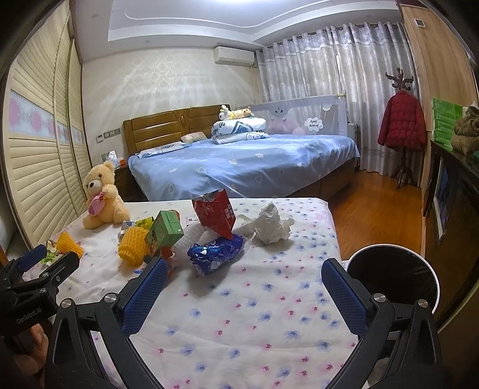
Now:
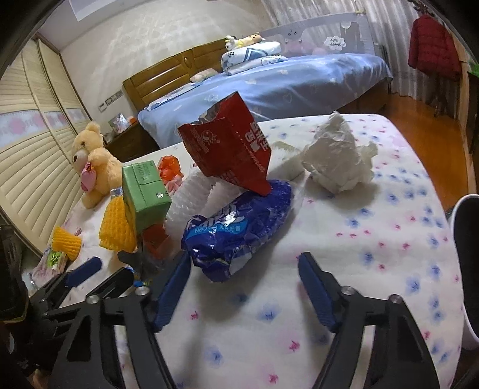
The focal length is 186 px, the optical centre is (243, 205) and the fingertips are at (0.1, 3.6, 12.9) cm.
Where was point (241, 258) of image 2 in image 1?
[216, 263]
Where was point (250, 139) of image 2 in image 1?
[226, 212]
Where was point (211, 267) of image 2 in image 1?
[203, 263]
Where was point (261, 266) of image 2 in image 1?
[223, 273]
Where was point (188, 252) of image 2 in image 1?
[191, 256]
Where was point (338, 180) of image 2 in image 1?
[268, 237]
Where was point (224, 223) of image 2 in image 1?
[210, 247]
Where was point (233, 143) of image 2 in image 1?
[219, 213]
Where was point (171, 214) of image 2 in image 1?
[180, 242]
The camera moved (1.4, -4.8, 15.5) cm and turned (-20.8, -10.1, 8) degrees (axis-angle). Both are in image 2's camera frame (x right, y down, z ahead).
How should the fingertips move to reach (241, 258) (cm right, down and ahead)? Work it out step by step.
Same point in image 1: (216, 263)
Lens distortion: small
Without the rotation = (216, 263) rotated by (20.8, 10.1, -8) degrees = (253, 194)
Disparity in y = 194 - 258 = -64 px
Pixels from centre = 194 - 205 = -11 px
Depth = (focal length * move down - pixels from centre * move ahead) / disparity = (186 * (-4.8) - (-11) * 15.5) / (-64) = (-892.8 - (-170.5)) / (-64) = -722.3 / (-64) = 11.3 cm
Right of the camera = (x - centre x) * depth / focal length = (241 - 243) * 11.3 / 186 = -0.1 cm
Down from the camera = (y - centre y) * depth / focal length = (258 - 205) * 11.3 / 186 = 3.2 cm
Offset = (right, down, depth) - fingertips = (-0.1, 3.2, 11.3) - (0.1, 3.6, 12.9) = (-0.2, -0.4, -1.6) cm
Between the fingers? yes
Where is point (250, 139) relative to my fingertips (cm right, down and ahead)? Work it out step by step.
Same point in image 1: (226, 212)
Lens distortion: small
Without the rotation = (226, 212) rotated by (20.8, 10.1, -8) degrees = (255, 142)
Disparity in x = 255 - 250 = 5 px, too small to triangulate
Depth by eye: about 13.0 cm
Right of the camera: about 0.5 cm
Down from the camera: about -4.8 cm
Offset = (right, down, depth) - fingertips = (0.5, -4.8, 13.0) - (0.1, 3.6, 12.9) = (0.4, -8.4, 0.1) cm
Between the fingers? no
